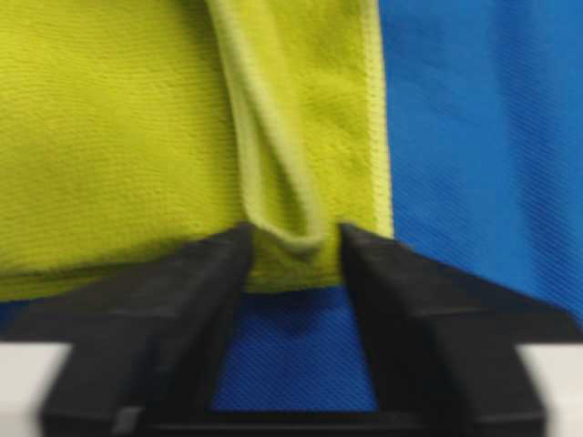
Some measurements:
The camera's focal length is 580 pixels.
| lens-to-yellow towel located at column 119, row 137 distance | 6.8 in |
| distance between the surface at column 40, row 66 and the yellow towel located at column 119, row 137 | 1.4 in |
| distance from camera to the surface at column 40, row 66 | 7.1 in |
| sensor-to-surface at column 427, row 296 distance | 3.6 in |
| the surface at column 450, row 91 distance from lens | 7.3 in |
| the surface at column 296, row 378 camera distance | 6.5 in |
